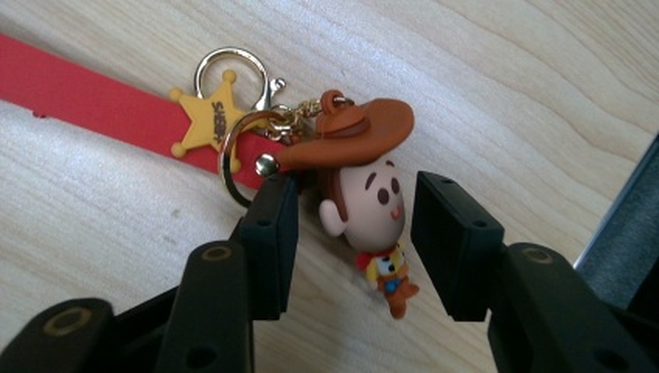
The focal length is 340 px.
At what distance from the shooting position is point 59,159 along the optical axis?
0.337 ft

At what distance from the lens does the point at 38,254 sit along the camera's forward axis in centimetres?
10.4

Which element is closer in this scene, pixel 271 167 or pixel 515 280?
pixel 515 280

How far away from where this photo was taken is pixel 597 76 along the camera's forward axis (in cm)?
13.3

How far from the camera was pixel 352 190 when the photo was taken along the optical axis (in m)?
0.085

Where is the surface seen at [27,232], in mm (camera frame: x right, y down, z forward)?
(-93, 14, 103)

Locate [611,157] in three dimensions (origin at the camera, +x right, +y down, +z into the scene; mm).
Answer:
(116, -12, 137)

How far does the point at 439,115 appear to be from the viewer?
4.83 inches

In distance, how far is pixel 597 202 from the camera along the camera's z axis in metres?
0.138

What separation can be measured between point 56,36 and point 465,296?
0.134 meters

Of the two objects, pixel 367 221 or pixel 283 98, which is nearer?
pixel 367 221

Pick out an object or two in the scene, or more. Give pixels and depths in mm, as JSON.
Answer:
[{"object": "yellow star charm", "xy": [209, 117], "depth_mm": 99}, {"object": "cowboy figure keychain", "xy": [370, 202], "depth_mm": 85}, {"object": "red strap", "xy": [84, 97], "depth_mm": 93}]

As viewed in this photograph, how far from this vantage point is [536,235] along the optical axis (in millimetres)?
134

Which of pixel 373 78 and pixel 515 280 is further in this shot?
pixel 373 78

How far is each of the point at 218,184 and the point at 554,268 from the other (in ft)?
0.308

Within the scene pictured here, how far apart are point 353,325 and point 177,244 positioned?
0.068 metres

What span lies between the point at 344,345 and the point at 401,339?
0.022 m

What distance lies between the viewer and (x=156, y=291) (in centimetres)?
11.1
